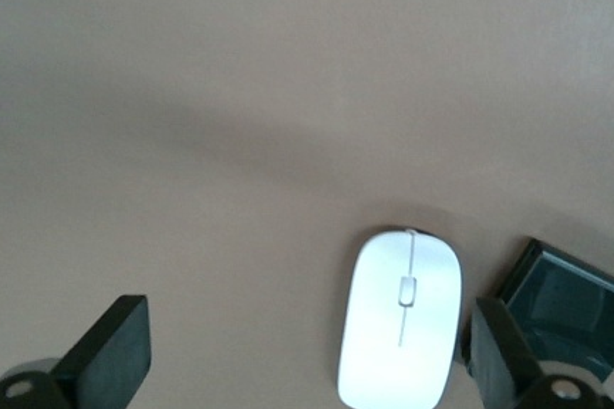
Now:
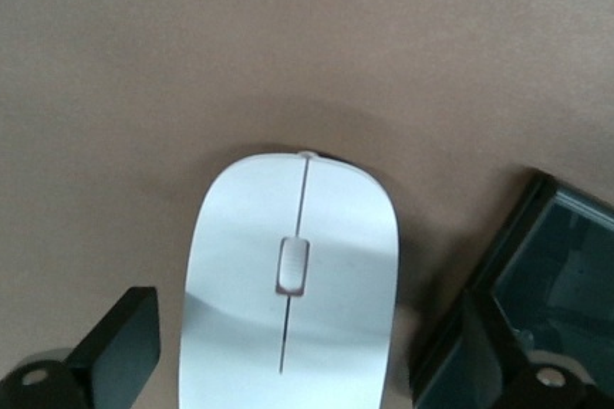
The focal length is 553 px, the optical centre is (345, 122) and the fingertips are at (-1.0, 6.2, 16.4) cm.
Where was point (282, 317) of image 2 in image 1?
[401, 318]
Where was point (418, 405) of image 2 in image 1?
[468, 367]
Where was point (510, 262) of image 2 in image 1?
[516, 292]
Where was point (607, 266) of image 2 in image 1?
[569, 291]
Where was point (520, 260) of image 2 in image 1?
[521, 291]
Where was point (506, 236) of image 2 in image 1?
[514, 276]
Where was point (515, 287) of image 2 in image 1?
[519, 304]
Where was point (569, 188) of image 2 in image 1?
[549, 248]
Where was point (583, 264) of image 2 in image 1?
[555, 293]
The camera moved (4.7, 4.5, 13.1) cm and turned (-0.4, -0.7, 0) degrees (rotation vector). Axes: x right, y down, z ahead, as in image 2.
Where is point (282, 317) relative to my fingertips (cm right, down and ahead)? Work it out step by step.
In image 1: (401, 318)
Lens distortion: small
Without the rotation = (401, 318) rotated by (0.4, 0.7, 0) degrees = (408, 314)
Shift in x = 408 − 282 = 126 px
Pixels from centre = 408 − 345 = 63 px
Depth = (focal length × move right − pixels from centre × move ahead) / shift = (553 × 4.7 − 63 × 13.1) / 126 = (2599.1 − 825.3) / 126 = 1773.8 / 126 = 14.1 cm
Right of the camera = (x − centre x) × depth / focal length = (282 − 345) × 14.1 / 553 = -1.6 cm
Down from the camera = (y − centre y) × depth / focal length = (317 − 122) × 14.1 / 553 = 5.0 cm
Offset = (right, down, depth) − fingertips = (-1.6, 5.0, 14.1) − (-1.0, 6.2, 16.4) = (-0.6, -1.2, -2.3) cm
Would closing now pinch that exact spot? maybe
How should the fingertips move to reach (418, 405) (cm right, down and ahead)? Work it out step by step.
In image 1: (468, 367)
Lens distortion: small
Without the rotation = (468, 367) rotated by (0.4, 0.7, 0) degrees = (475, 363)
Shift in x = 475 − 418 = 57 px
Pixels from centre = 475 − 345 = 130 px
Depth = (focal length × move right − pixels from centre × move ahead) / shift = (553 × 4.7 − 130 × 13.1) / 57 = (2599.1 − 1703) / 57 = 896.1 / 57 = 15.7 cm
Right of the camera = (x − centre x) × depth / focal length = (418 − 345) × 15.7 / 553 = 2.1 cm
Down from the camera = (y − centre y) × depth / focal length = (405 − 122) × 15.7 / 553 = 8.0 cm
Offset = (right, down, depth) − fingertips = (2.1, 8.0, 15.7) − (-1.0, 6.2, 16.4) = (3.1, 1.8, -0.7) cm
Would closing now pinch that exact spot? no
